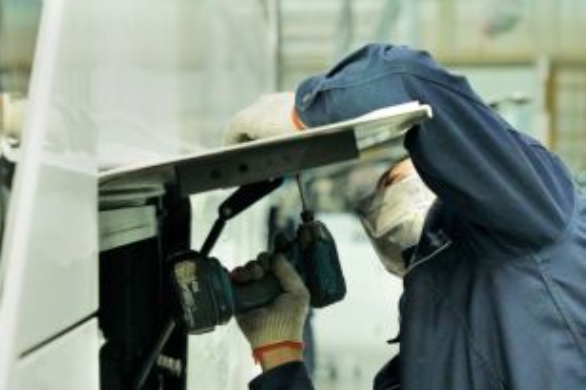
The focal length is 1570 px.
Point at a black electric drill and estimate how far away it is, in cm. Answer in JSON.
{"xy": [233, 297], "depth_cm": 230.9}
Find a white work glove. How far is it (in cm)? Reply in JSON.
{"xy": [276, 311], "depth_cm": 238.0}
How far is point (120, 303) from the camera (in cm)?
242.7
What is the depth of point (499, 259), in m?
2.156
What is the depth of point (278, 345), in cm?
237.1
